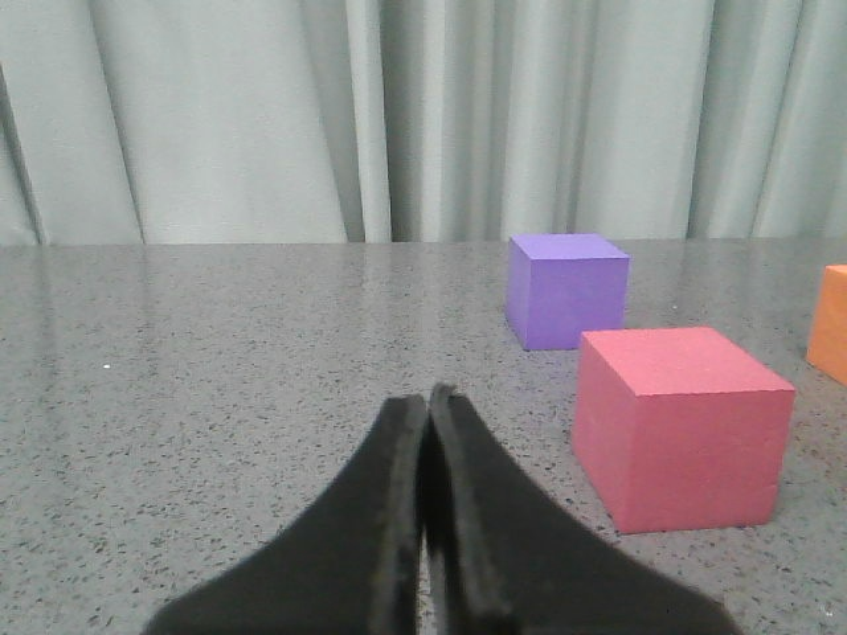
**Question:** Give your best guess for how wide the pinkish-red block at 680,433 is.
**Answer:** Approximately 8.6 cm.

**Question:** Measure the width of the purple cube from the image.
**Answer:** Approximately 7.8 cm.

**Question:** I'd like the distance from the camera to the pinkish-red block at 680,433.
**Answer:** Its depth is about 23.5 cm.

